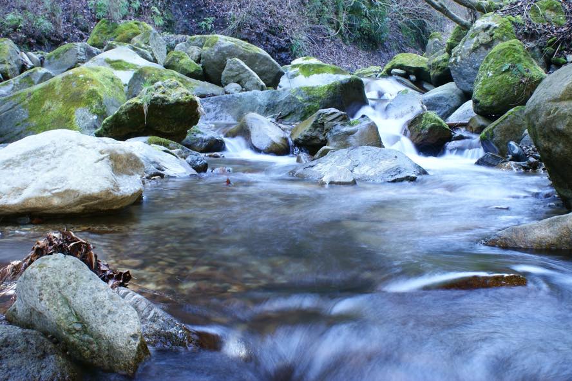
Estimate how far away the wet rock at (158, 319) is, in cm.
210.2
